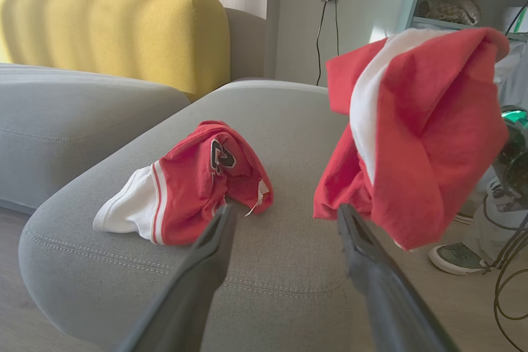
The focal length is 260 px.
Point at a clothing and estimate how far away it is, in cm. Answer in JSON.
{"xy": [163, 206], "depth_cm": 34.1}
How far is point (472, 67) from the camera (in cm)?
11.5
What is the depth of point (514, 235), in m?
0.686
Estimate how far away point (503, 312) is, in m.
0.704
